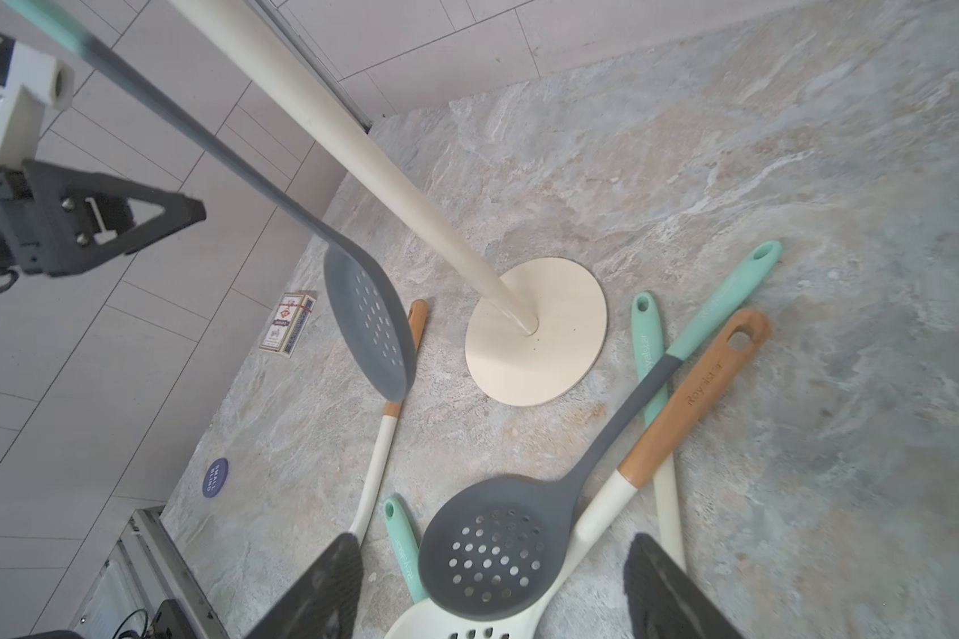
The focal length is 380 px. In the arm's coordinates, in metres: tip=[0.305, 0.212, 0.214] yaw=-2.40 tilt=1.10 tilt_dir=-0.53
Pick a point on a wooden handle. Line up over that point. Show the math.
Wooden handle: pixel (724, 360)
Where the gripper would land: (648, 573)
Error right in the image ≈ 0.073 m
Error up in the image ≈ 0.103 m
Image right, in the arm's axes = (cos(yaw), sin(yaw)) = (cos(-2.40), sin(-2.40)) = (-0.737, -0.675)
Image up, in the arm's axes = (-sin(yaw), cos(yaw)) = (0.675, -0.737)
Move = error right · image right + error up · image up = 0.073 · (-0.737, -0.675) + 0.103 · (0.675, -0.737) = (0.016, -0.125) m
Goal = tip + move = (0.305, 0.212) + (0.016, -0.125) = (0.321, 0.087) m
Length of the move = √(0.016² + (-0.125)²) = 0.126 m
Lined up before moving (within 0.02 m)? 0.126 ≥ 0.02, so no
